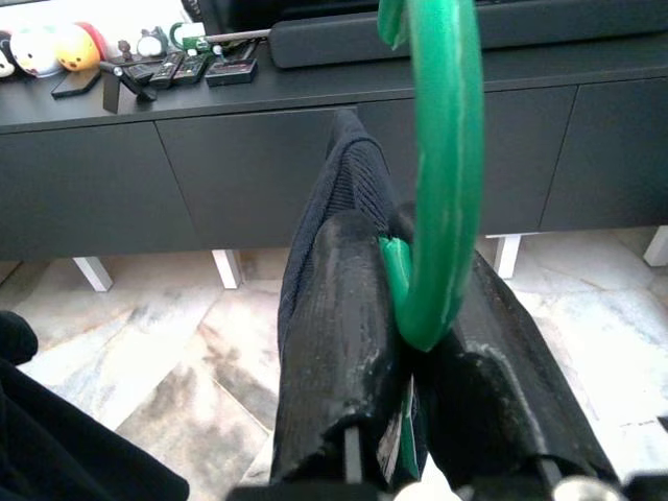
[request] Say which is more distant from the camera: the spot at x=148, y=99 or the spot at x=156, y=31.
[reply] the spot at x=156, y=31
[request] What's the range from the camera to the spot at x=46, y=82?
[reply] ~989 mm
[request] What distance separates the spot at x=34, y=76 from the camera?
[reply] ~1048 mm
